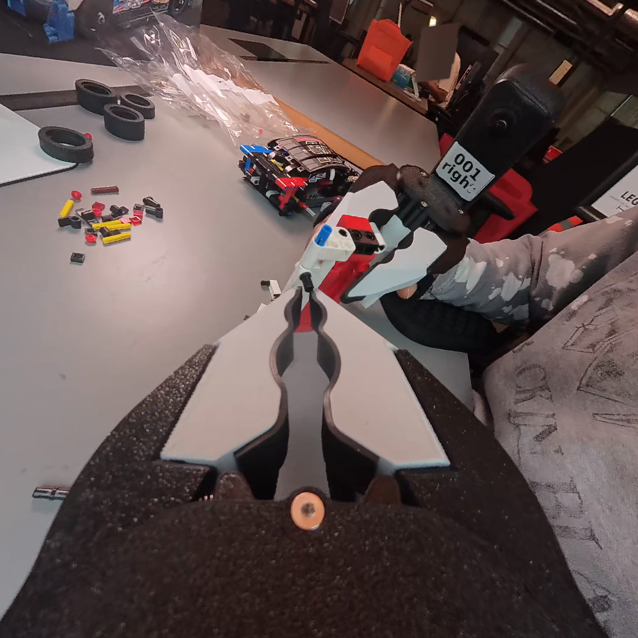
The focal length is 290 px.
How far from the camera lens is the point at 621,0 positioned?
8.501ft

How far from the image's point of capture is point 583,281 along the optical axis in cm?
34.3

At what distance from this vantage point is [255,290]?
289 millimetres

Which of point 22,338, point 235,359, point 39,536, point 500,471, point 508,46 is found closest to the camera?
point 500,471

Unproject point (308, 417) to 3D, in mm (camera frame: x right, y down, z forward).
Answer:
(-9, 77, 226)

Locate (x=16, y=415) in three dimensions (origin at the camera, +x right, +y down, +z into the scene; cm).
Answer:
(-16.4, 5.2, 15.2)

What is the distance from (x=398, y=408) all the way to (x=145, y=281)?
23.9 cm

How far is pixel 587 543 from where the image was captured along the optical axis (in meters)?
0.182

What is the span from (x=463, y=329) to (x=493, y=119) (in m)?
0.232

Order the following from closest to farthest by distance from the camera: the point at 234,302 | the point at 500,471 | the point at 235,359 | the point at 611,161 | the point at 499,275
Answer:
the point at 500,471
the point at 235,359
the point at 234,302
the point at 499,275
the point at 611,161

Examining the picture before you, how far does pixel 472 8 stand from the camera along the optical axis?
4.633 metres

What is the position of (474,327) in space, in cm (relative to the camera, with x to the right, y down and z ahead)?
(19.8, 1.1, 38.7)

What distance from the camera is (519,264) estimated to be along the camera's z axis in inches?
15.00

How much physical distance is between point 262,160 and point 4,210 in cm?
25.7

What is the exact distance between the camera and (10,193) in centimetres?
23.8

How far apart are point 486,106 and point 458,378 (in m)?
0.251

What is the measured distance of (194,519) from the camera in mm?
49

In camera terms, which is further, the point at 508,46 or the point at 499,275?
the point at 508,46

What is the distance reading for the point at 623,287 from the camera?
261 millimetres

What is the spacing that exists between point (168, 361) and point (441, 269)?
20.1 centimetres

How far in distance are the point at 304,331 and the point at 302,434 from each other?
0.320 ft

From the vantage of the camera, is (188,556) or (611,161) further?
(611,161)
